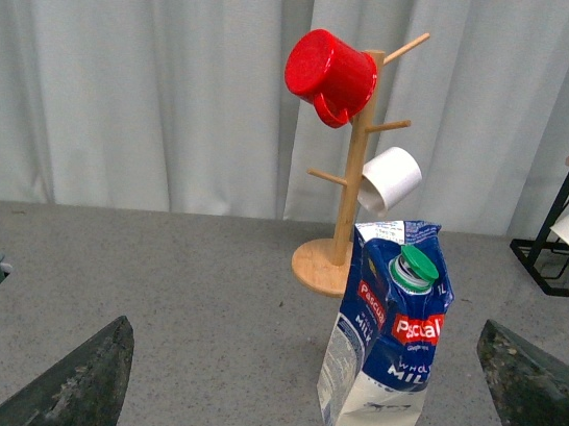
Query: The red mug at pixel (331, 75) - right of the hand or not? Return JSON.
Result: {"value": true}
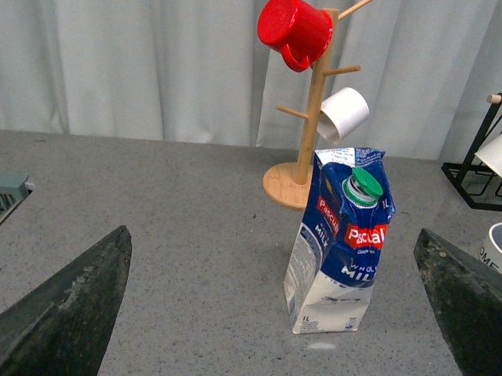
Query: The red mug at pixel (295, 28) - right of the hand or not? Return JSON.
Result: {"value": true}
